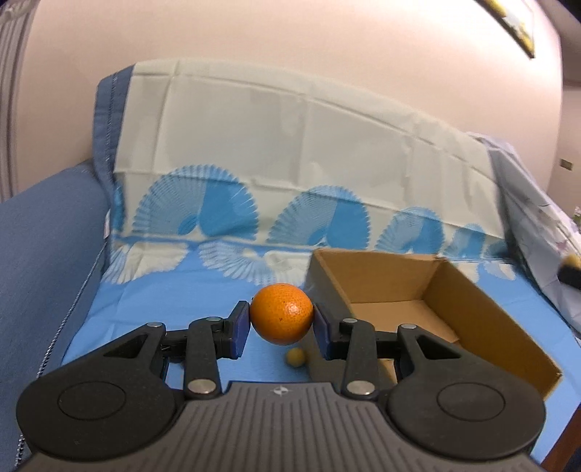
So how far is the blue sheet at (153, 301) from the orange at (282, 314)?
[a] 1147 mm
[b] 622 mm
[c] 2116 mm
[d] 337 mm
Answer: [d]
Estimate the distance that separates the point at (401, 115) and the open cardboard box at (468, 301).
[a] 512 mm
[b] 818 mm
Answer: [a]
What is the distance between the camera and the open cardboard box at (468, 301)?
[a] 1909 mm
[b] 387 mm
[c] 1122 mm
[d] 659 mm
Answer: [b]
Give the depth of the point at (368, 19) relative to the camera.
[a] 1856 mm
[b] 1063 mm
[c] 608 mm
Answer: [c]
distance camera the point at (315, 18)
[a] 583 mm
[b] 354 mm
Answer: [a]
